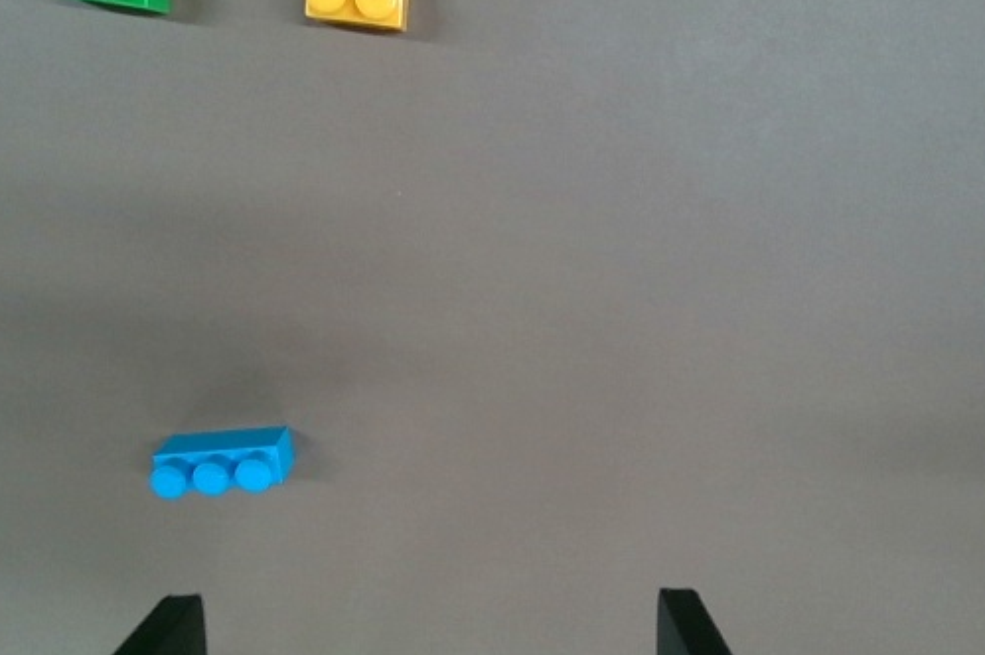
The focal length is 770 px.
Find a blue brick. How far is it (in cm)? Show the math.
Position in the image: (251, 460)
Endpoints: (155, 469), (293, 456)
Span in the image = sqrt((293 - 155)^2 + (469 - 456)^2) = 139 px
Physical span ≈ 10.0 cm
Distance from the camera = focal length * physical span / span in the image = 770 * 10.0 / 139 = 55.4 cm
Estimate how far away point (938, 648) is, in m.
0.686
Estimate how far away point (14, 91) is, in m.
0.538
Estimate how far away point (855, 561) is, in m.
0.658
